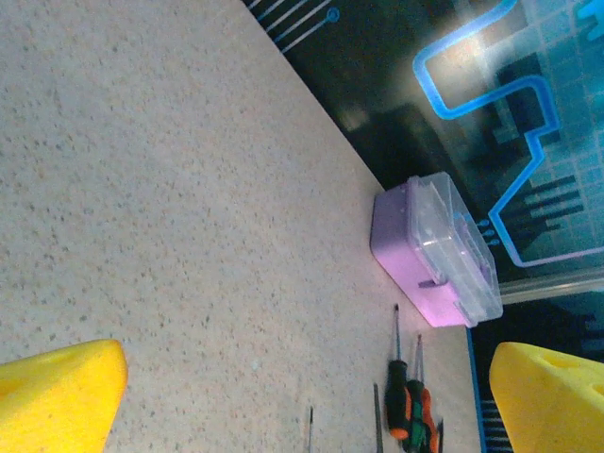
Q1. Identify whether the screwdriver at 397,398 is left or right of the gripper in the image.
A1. right

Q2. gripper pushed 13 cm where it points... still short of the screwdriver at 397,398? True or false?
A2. true

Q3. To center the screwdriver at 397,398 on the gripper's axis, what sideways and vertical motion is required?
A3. right: 11.6 cm, down: 33.5 cm

